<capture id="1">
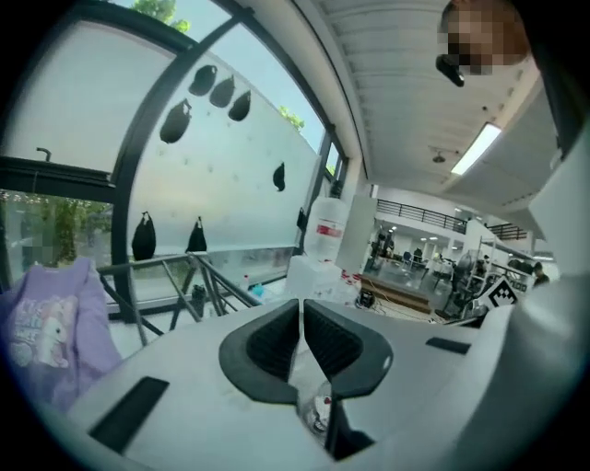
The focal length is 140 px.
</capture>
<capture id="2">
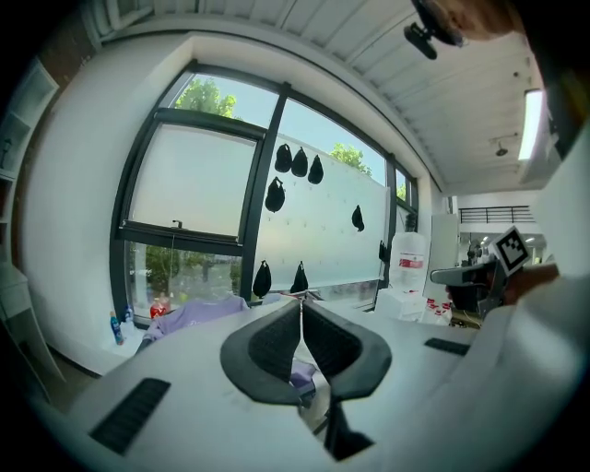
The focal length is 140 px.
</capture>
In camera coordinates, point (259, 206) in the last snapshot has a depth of 0.87 m.
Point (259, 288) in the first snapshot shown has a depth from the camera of 1.21 m.
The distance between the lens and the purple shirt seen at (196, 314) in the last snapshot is 0.44 m.
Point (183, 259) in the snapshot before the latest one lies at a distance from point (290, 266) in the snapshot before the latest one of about 0.75 m.
